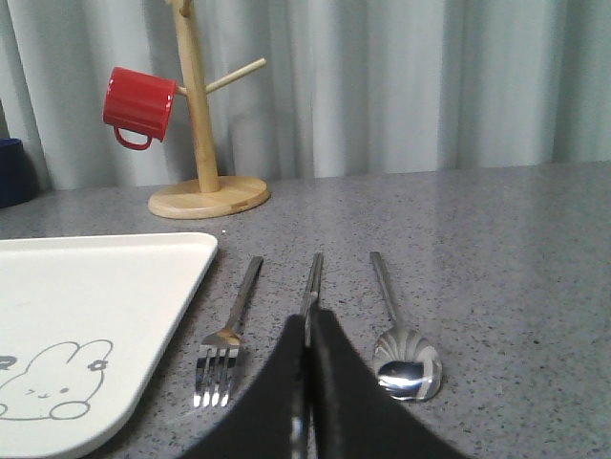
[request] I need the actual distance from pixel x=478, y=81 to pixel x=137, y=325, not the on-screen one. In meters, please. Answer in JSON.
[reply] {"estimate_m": 0.535}
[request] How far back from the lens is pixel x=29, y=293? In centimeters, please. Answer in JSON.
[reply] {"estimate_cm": 38.1}
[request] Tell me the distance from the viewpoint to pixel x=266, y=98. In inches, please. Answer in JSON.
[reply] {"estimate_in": 25.3}
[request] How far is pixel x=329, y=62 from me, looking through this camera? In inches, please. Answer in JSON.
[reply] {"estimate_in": 24.0}
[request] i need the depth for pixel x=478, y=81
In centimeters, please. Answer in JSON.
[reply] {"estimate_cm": 63.8}
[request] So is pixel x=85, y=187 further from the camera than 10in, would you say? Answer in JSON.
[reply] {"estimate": true}
